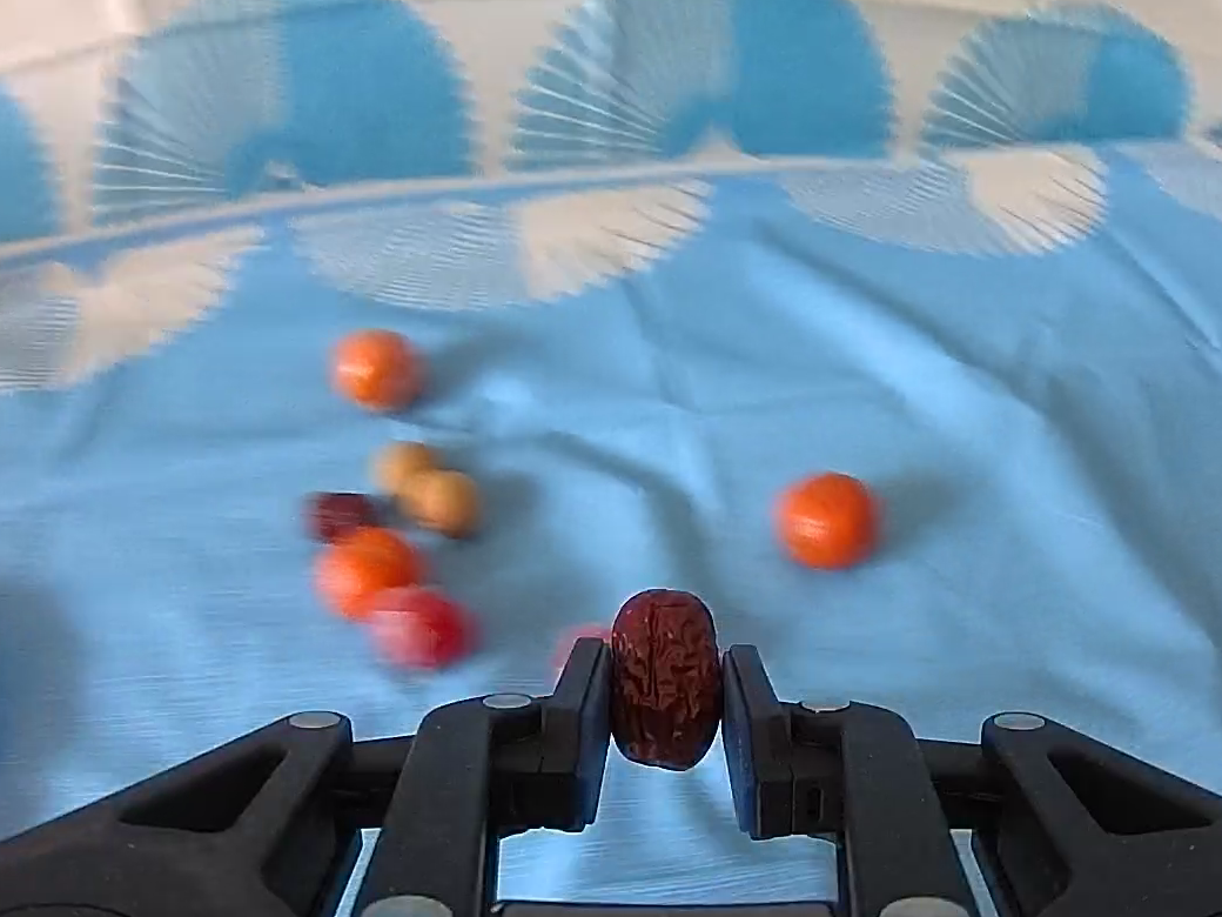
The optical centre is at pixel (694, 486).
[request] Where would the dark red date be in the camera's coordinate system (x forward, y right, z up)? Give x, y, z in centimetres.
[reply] (12.6, 0.0, -3.3)
